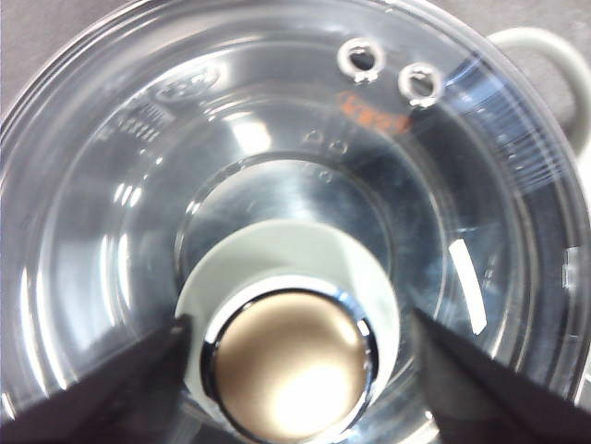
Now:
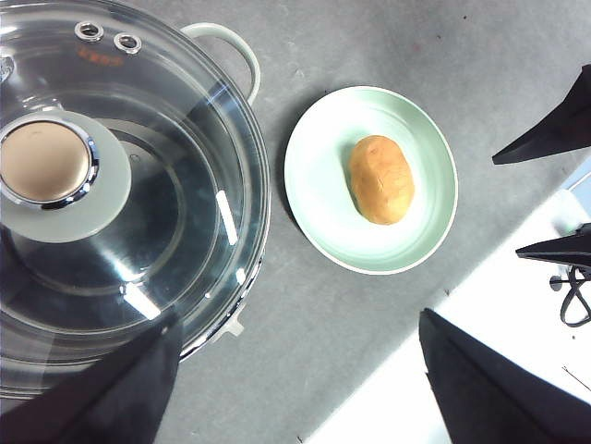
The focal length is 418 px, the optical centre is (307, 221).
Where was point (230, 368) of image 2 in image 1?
out of view
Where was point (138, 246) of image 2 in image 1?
hidden
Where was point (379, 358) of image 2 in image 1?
out of view
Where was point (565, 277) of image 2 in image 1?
out of view
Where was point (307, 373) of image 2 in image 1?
out of view
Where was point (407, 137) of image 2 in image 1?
out of view
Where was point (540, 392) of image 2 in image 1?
on the gripper
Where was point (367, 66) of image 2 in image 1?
out of view
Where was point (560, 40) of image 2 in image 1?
out of view
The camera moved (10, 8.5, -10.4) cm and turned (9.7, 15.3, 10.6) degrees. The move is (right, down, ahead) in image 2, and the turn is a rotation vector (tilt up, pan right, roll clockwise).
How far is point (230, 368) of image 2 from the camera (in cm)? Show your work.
Same point in image 1: out of view, so can't triangulate
Depth ≈ 39.8 cm
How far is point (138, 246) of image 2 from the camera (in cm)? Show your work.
Same point in image 1: hidden, so can't triangulate
Depth ≈ 35.5 cm
